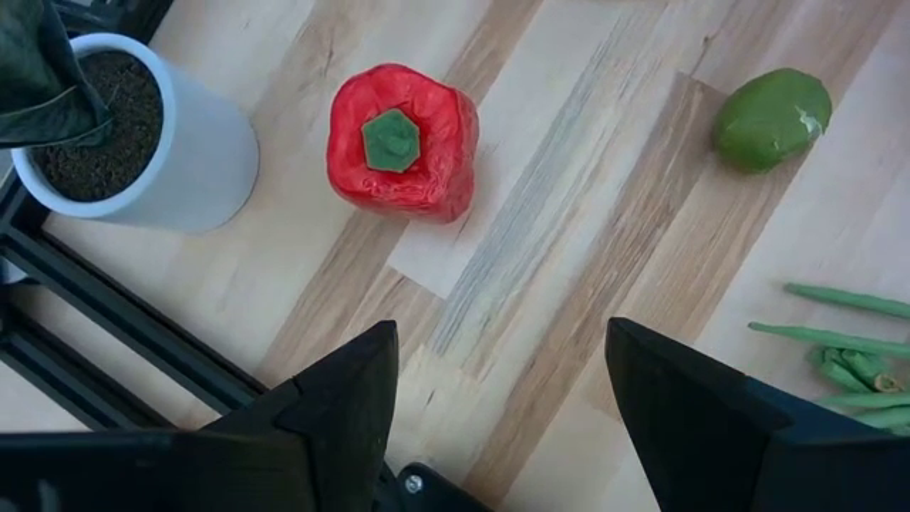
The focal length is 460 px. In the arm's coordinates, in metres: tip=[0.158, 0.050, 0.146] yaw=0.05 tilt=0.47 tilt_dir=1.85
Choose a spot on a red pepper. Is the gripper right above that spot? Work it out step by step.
Red pepper: at (405, 130)
Spot straight below the gripper: (510, 322)
Error right in the picture ≈ -0.044 m
Error up in the picture ≈ 0.087 m
Picture right, in the arm's axes = (cos(yaw), sin(yaw)) = (cos(0.05), sin(0.05)) = (0.999, 0.050)
Picture up, in the arm's axes = (-sin(yaw), cos(yaw)) = (-0.050, 0.999)
Move = error right * picture right + error up * picture up = -0.044 * (0.999, 0.050) + 0.087 * (-0.050, 0.999) = (-0.048, 0.085) m
New position = tip + move = (0.158, 0.050) + (-0.048, 0.085) = (0.110, 0.135) m
Distance to move = sqrt((-0.048)^2 + 0.085^2) = 0.098 m
Lined up (within 0.02 m)? 0.098 >= 0.02, so no
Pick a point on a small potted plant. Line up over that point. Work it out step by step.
Small potted plant: at (134, 147)
Spot straight below the gripper: (510, 322)
Error right in the picture ≈ -0.186 m
Error up in the picture ≈ 0.089 m
Picture right, in the arm's axes = (cos(yaw), sin(yaw)) = (cos(0.05), sin(0.05)) = (0.999, 0.050)
Picture up, in the arm's axes = (-sin(yaw), cos(yaw)) = (-0.050, 0.999)
Move = error right * picture right + error up * picture up = -0.186 * (0.999, 0.050) + 0.089 * (-0.050, 0.999) = (-0.190, 0.080) m
New position = tip + move = (0.158, 0.050) + (-0.190, 0.080) = (-0.032, 0.130) m
Distance to move = sqrt((-0.190)^2 + 0.080^2) = 0.206 m
Lined up already (within 0.02 m)? 0.206 >= 0.02, so no
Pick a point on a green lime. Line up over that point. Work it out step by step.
Green lime: at (775, 113)
Spot straight below the gripper: (510, 322)
Error right in the picture ≈ 0.129 m
Error up in the picture ≈ 0.101 m
Picture right, in the arm's axes = (cos(yaw), sin(yaw)) = (cos(0.05), sin(0.05)) = (0.999, 0.050)
Picture up, in the arm's axes = (-sin(yaw), cos(yaw)) = (-0.050, 0.999)
Move = error right * picture right + error up * picture up = 0.129 * (0.999, 0.050) + 0.101 * (-0.050, 0.999) = (0.124, 0.107) m
New position = tip + move = (0.158, 0.050) + (0.124, 0.107) = (0.282, 0.157) m
Distance to move = sqrt(0.124^2 + 0.107^2) = 0.164 m
Lined up already (within 0.02 m)? 0.164 >= 0.02, so no
